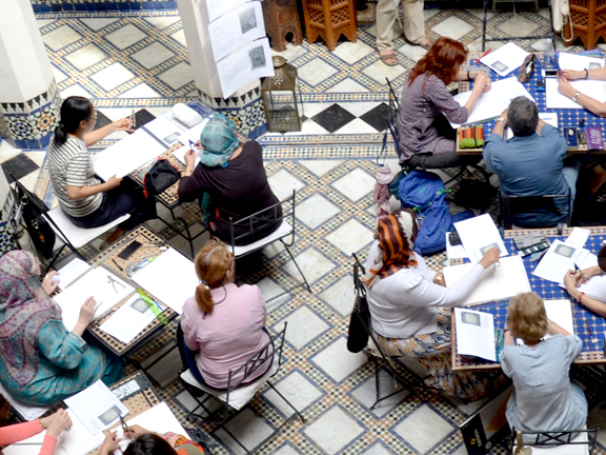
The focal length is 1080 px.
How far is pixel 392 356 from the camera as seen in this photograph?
6682 mm

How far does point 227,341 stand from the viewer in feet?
20.8

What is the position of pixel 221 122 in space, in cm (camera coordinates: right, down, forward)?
(-51, -68, 731)

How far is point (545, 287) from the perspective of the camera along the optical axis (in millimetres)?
6379

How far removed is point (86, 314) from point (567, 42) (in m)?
4.89

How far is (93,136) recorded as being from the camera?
302 inches

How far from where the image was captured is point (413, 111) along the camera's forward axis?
24.9 ft

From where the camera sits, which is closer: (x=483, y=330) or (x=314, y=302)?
(x=483, y=330)

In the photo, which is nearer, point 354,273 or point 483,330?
point 483,330

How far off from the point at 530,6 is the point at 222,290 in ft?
16.2

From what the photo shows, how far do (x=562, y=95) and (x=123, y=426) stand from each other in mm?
3750

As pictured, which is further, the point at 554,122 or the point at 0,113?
the point at 0,113

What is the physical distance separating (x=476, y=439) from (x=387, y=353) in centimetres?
76

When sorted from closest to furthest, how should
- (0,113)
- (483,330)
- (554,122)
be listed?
(483,330) < (554,122) < (0,113)

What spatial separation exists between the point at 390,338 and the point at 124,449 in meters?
1.69

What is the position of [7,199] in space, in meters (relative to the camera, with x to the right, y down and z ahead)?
(-2.10, -0.20, 8.47)

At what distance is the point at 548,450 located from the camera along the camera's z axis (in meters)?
5.73

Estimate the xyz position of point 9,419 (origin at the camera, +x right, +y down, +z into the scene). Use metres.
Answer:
(-1.47, 0.99, 5.91)

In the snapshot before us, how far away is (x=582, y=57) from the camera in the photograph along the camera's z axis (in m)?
7.90

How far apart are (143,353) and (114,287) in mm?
740

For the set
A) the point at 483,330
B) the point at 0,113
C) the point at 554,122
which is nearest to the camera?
the point at 483,330

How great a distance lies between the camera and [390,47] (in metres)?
9.56

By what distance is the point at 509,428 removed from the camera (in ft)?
21.1
